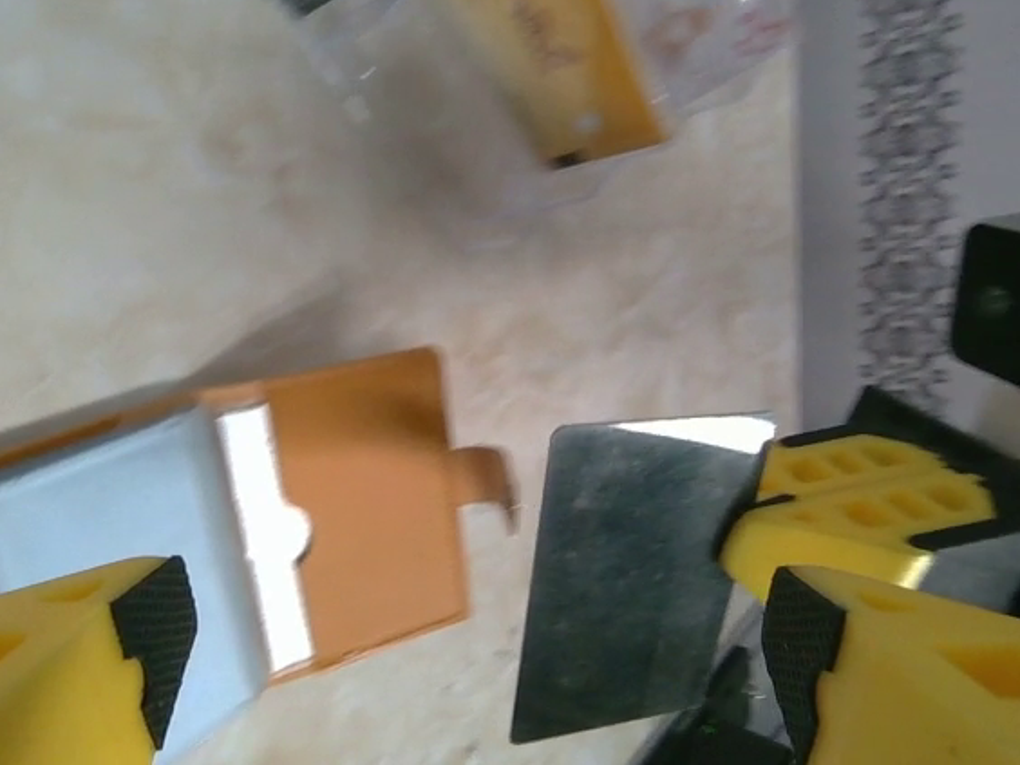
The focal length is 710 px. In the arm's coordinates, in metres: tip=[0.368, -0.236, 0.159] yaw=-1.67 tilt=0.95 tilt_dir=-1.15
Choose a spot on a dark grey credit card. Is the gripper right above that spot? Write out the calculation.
Dark grey credit card: pixel (639, 574)
Going straight down, the gripper lands at: (76, 460)
Offset right in the picture: about 0.072 m
Offset up in the picture: about -0.020 m
Picture right, in the arm's axes = (cos(yaw), sin(yaw)) = (cos(-1.67), sin(-1.67)) = (-0.099, -0.995)
Picture up, in the arm's axes = (-sin(yaw), cos(yaw)) = (0.995, -0.099)
Move = offset right * picture right + offset up * picture up = 0.072 * (-0.099, -0.995) + (-0.020) * (0.995, -0.099) = (-0.027, -0.070) m
Target = tip + move = (0.368, -0.236) + (-0.027, -0.070) = (0.341, -0.306) m
Distance to move = sqrt((-0.027)^2 + (-0.070)^2) = 0.075 m
Lined up (within 0.02 m)? 0.075 >= 0.02, so no
